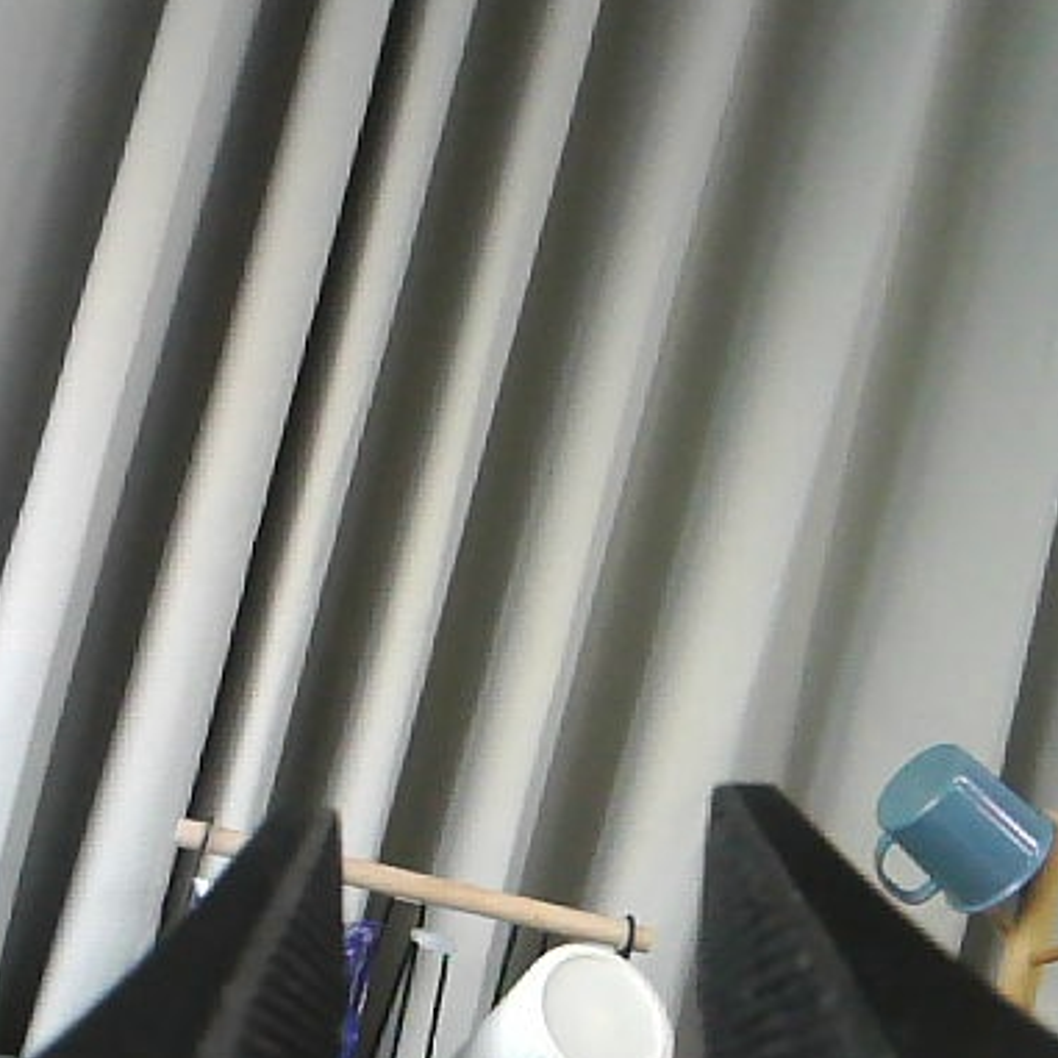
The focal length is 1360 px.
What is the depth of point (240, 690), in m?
0.821
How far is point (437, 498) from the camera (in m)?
0.855
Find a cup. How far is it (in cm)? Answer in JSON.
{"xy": [976, 842], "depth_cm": 77.3}
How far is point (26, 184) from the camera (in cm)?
81.4
